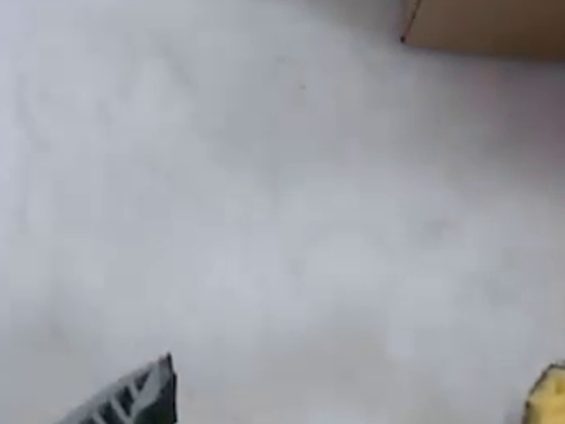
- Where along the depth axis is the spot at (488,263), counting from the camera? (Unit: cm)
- 15.9 cm
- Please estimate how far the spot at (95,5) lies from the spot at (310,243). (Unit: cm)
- 7.3 cm
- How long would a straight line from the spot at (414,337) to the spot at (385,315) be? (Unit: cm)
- 0.7 cm
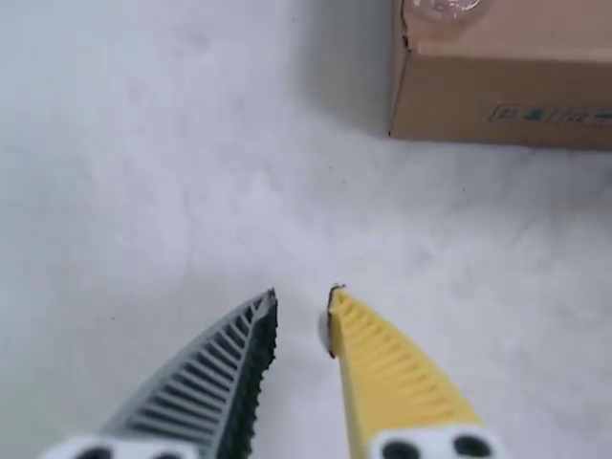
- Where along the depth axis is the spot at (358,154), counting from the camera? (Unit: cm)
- 17.0 cm
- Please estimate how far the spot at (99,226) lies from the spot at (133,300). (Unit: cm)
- 3.3 cm
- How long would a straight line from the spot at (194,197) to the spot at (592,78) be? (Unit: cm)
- 13.9 cm
